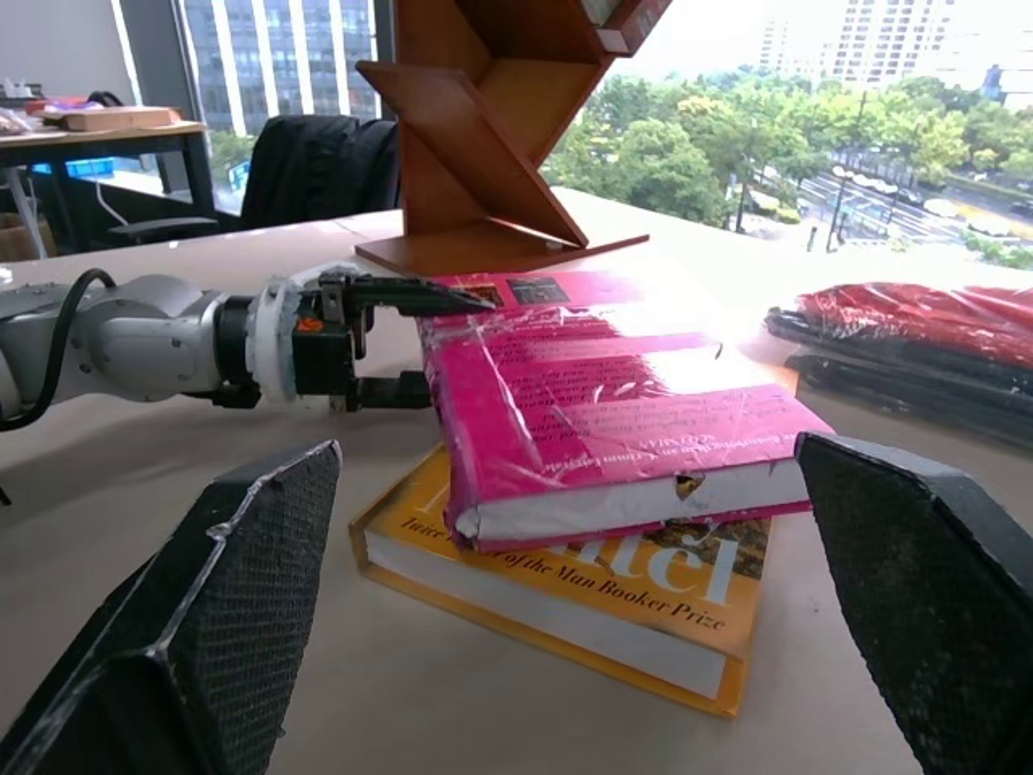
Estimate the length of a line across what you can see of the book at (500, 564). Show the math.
Physical size ≈ 15.5 cm
Edge pixels: (351, 532), (753, 619)
Size in the image = √((753 − 351)² + (619 − 532)²) = 411 px
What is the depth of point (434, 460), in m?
0.296
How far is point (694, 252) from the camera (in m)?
0.666
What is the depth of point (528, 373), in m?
0.293
